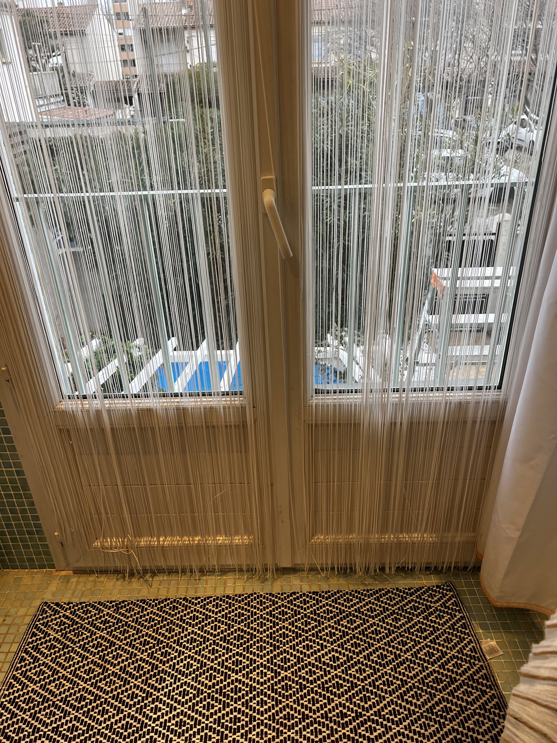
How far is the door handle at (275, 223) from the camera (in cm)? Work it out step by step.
Edge pixels: (266, 188), (286, 258)
True span: about 14.4 cm
Span in the image = sqrt((286 - 266)^2 + (258 - 188)^2) = 73 px
Focal length: about 560 px
Distance = focal length * true span / span in the image = 560 * 14.4 / 73 = 110.5 cm
